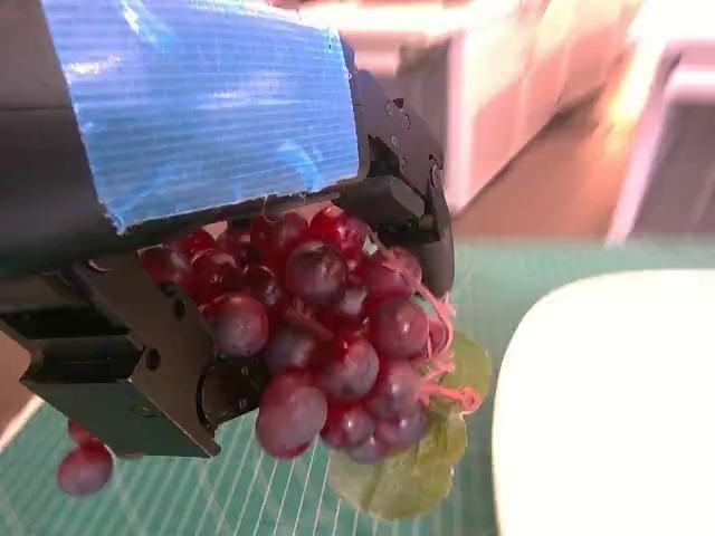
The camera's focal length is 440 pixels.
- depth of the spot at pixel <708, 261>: 33.7 cm
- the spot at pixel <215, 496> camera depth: 22.1 cm
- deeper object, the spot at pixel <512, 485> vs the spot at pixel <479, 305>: the spot at pixel <479, 305>
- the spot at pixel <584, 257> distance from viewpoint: 35.5 cm
